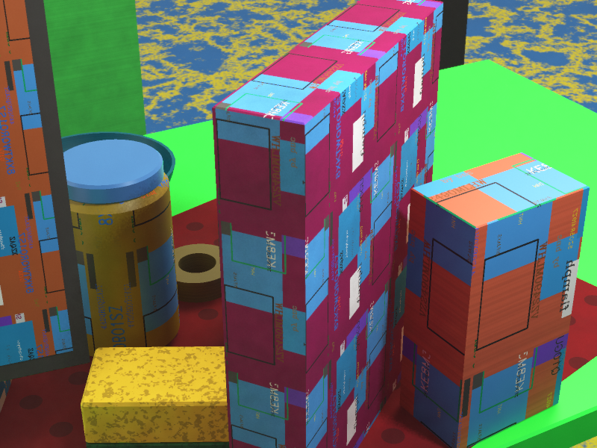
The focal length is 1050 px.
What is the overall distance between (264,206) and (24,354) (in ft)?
0.566

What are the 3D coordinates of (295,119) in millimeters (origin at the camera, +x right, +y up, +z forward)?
(-1, 51, 513)

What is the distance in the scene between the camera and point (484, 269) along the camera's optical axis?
63.7 cm

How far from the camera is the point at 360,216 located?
612 millimetres

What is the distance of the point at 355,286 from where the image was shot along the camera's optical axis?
631 mm

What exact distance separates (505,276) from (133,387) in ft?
0.839

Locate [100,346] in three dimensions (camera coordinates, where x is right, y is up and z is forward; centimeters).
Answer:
(-14.8, -9.1, 78.1)

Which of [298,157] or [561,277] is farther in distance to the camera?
[561,277]

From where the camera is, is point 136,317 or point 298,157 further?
point 136,317

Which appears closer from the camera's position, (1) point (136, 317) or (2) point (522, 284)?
(2) point (522, 284)

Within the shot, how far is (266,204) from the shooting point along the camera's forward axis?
1.773ft

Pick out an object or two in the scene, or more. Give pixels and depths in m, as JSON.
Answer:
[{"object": "box", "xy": [489, 296], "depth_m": 0.650}]

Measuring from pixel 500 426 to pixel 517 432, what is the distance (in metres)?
0.014

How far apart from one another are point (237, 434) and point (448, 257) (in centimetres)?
16.7

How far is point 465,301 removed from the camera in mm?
645

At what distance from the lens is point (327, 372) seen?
617 mm

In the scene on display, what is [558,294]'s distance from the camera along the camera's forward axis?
0.691 m

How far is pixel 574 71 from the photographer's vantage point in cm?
296.7
